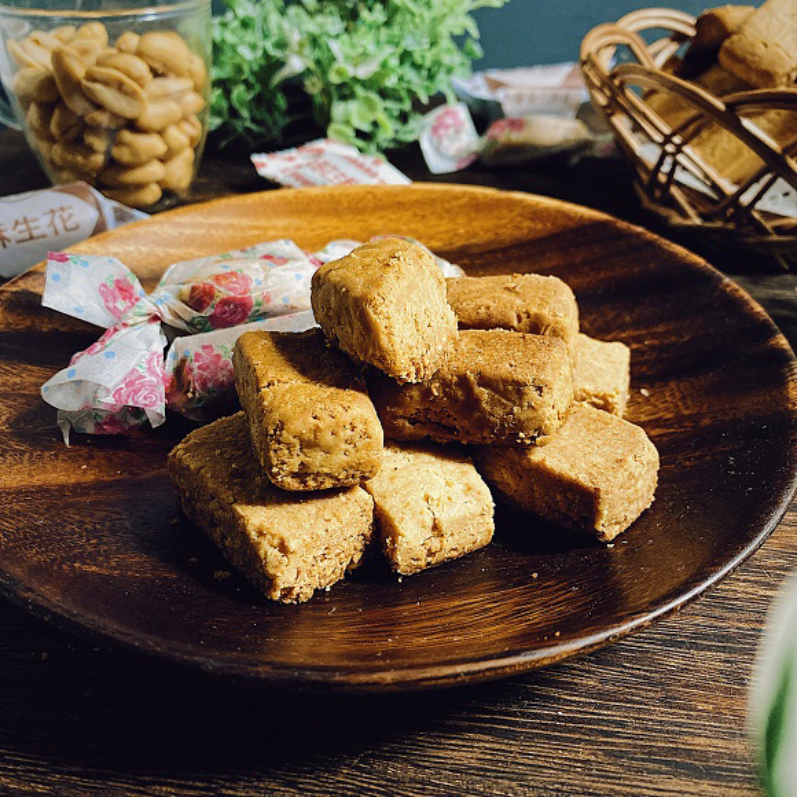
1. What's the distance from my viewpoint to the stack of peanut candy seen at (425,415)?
~37.6cm
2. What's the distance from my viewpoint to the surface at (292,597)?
~34.7cm
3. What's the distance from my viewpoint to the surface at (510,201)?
~51.6cm
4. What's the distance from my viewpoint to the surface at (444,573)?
~36.2cm
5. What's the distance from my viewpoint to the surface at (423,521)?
~35.8cm
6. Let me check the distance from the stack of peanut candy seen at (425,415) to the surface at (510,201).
~16.4cm
